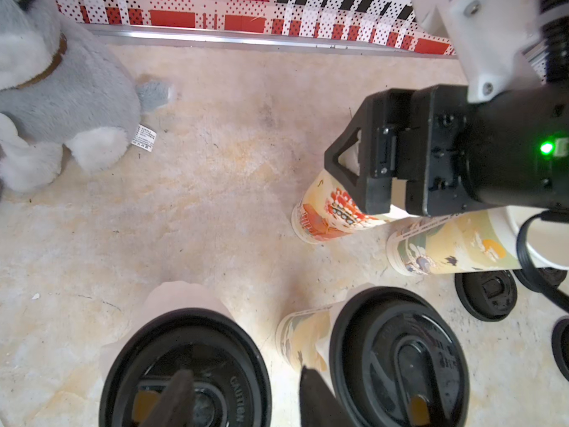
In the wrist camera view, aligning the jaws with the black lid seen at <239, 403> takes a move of 0.3 centimeters left and 4.9 centimeters down.
